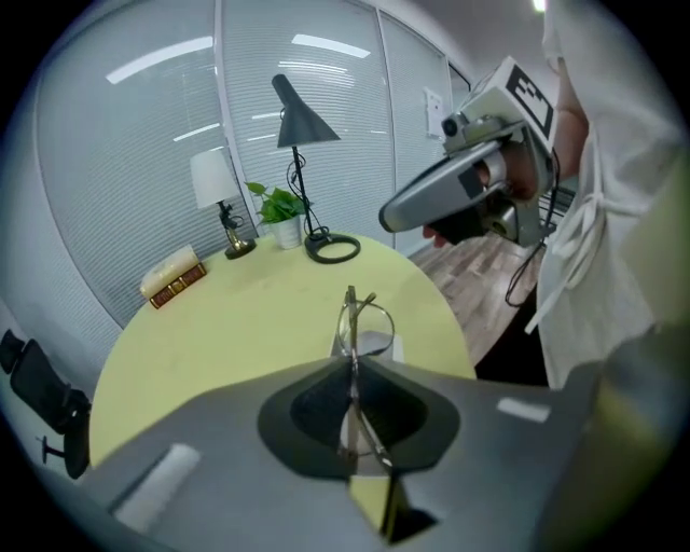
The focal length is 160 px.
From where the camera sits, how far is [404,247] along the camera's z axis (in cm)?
160.4

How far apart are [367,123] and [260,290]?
120.2cm

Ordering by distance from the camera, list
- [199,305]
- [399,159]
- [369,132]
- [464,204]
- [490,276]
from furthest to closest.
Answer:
[490,276] → [399,159] → [369,132] → [199,305] → [464,204]

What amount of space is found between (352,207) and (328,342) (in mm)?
1018

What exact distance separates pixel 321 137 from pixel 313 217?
0.694 metres

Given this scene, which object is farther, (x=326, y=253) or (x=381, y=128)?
(x=381, y=128)

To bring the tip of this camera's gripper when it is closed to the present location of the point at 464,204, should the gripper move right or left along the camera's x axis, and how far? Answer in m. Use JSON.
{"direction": "right", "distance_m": 0.072}

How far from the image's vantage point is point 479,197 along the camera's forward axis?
88mm

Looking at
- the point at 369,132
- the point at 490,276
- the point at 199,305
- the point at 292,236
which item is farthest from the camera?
the point at 490,276

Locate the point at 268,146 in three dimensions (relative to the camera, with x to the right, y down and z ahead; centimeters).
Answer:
(-40.1, -65.3, 65.2)

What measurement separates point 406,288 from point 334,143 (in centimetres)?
97.4

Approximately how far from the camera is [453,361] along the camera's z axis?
177 millimetres

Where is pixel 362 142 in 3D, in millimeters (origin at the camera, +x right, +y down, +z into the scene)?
(98, -871, 902)

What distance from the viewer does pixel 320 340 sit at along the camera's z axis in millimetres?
234

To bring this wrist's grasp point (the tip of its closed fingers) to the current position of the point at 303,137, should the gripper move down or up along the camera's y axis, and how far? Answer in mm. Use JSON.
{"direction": "up", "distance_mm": 312}

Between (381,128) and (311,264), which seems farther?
(381,128)

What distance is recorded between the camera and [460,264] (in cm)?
145.2

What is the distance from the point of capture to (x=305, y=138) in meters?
0.248

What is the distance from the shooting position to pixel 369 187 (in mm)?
1083

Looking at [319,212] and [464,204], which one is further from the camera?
[319,212]

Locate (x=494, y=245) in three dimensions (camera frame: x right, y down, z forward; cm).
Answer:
(189.0, -37.7, 167.0)

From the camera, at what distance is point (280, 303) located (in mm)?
310

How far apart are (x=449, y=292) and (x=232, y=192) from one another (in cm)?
148.6

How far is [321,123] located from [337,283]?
34.3 cm

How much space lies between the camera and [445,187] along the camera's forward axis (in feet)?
0.294

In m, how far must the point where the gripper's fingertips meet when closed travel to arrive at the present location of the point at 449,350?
0.161

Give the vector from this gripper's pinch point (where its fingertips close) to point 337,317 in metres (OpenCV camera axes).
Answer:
(-0.025, 0.019, 0.155)
